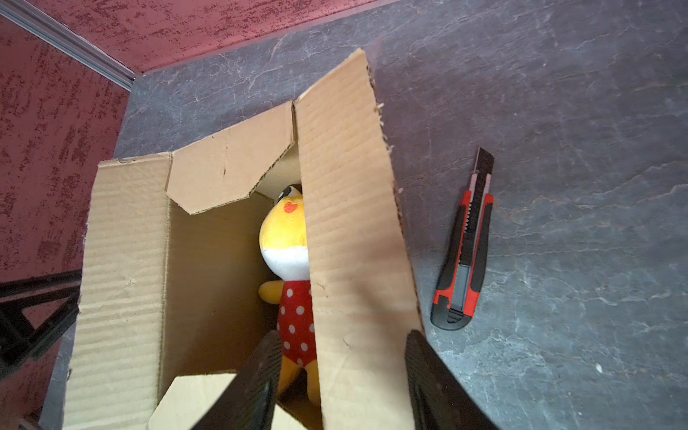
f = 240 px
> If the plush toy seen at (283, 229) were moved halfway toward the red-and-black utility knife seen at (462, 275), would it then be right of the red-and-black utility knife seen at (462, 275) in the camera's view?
No
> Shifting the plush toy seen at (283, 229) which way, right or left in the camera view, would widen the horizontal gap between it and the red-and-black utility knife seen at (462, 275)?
Left
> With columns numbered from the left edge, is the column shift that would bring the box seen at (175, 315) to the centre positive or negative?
Positive
